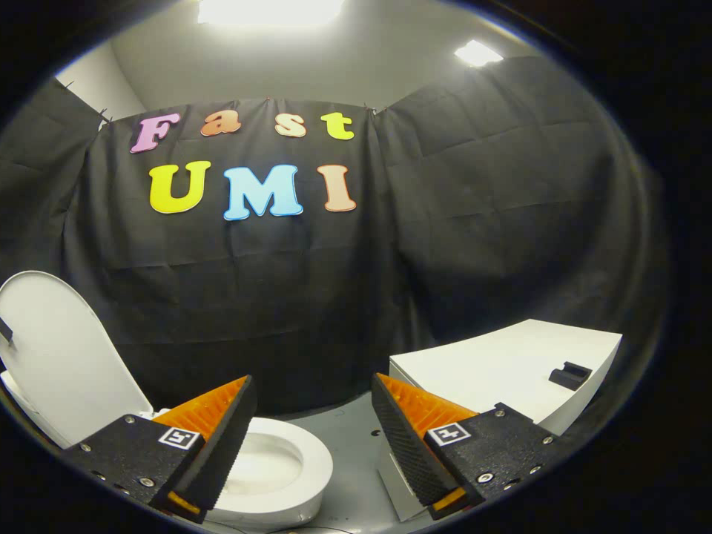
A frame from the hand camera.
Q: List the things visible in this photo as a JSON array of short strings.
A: ["gripper fingers", "square black-and-white markers", "white toilet", "raised toilet lid", "white box-like object", "small black holder", "black curtain", "colorful letters", "ceiling lights"]
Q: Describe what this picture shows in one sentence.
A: A fisheye view past two black and orange gripper fingers shows a white toilet with its lid raised and a white box-like object, in front of black curtains with colorful letters spelling "Fast UMI".
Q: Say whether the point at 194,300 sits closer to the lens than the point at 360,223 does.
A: yes
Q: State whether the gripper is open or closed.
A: The gripper is open.
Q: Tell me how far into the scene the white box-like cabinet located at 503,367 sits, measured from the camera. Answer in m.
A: 0.321
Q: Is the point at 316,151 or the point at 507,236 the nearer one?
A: point at 507,236
